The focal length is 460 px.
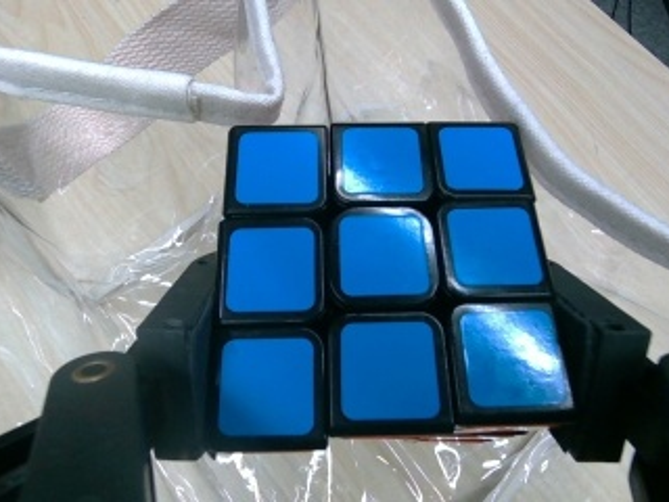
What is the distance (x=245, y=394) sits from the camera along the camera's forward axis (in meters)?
0.072

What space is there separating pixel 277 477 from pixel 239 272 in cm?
21.6

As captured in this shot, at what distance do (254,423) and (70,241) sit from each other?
10.79 inches

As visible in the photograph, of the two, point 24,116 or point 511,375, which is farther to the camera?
point 24,116

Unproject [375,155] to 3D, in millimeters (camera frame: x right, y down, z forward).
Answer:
(8, -19, 89)

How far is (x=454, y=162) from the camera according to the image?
0.088 meters

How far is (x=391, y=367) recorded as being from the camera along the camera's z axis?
0.072 meters

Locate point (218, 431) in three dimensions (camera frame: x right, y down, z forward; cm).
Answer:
(-1.8, 2.8, 7.0)

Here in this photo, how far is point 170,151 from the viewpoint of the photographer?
310mm

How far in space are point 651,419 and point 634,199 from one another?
0.302 meters

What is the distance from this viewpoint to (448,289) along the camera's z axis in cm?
7.8

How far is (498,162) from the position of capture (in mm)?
88

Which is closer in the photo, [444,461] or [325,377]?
[325,377]

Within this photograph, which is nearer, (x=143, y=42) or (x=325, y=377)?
(x=325, y=377)

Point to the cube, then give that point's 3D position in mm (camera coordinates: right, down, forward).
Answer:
[381, 283], at (8, 6, 78)

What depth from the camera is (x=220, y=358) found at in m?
0.074

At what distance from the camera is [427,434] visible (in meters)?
0.069
